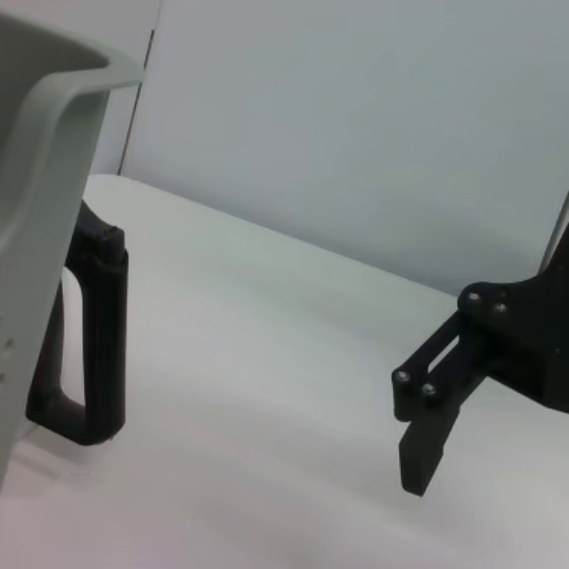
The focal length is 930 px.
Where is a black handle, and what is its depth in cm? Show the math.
Position in the image: (97, 259)
Endpoints: (68, 437), (123, 235)
Size in pixels = √((123 - 68)² + (437 - 235)²) = 209 px
Real size ≈ 8.7 cm
Depth = focal length · real size / size in pixels = 930 · 8.7 / 209 = 38.7 cm
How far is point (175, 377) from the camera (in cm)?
50.4
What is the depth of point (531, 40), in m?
0.734
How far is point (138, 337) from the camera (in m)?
0.534
